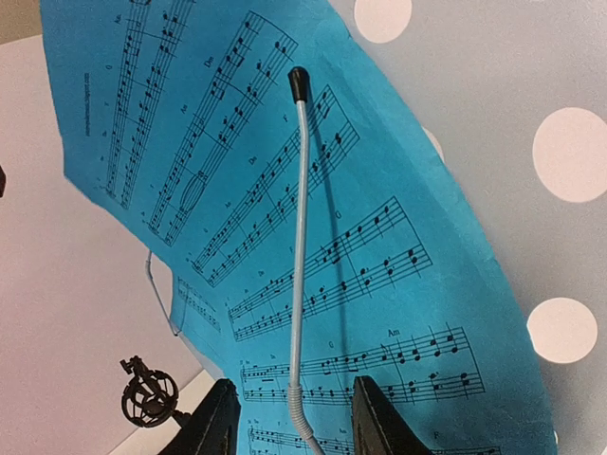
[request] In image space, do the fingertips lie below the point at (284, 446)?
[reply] no
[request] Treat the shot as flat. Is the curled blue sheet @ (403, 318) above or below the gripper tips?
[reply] above
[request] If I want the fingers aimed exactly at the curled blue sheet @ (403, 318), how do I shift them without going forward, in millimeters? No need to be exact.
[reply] 33 mm to the right and 23 mm up
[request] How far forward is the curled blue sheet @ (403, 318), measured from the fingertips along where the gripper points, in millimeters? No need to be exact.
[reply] 10 mm
